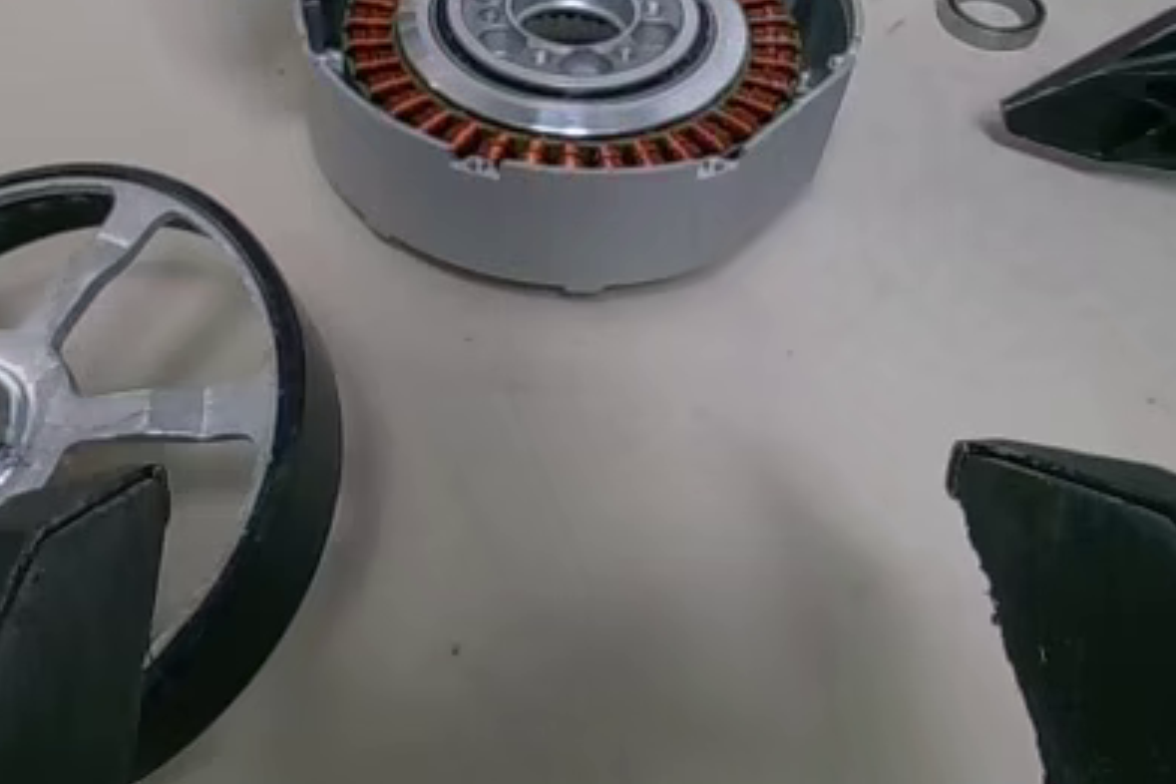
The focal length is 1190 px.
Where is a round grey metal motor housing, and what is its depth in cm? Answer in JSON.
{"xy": [585, 228], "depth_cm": 17.1}
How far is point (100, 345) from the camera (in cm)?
17.5
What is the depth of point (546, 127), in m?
0.175
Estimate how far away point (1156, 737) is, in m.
0.075
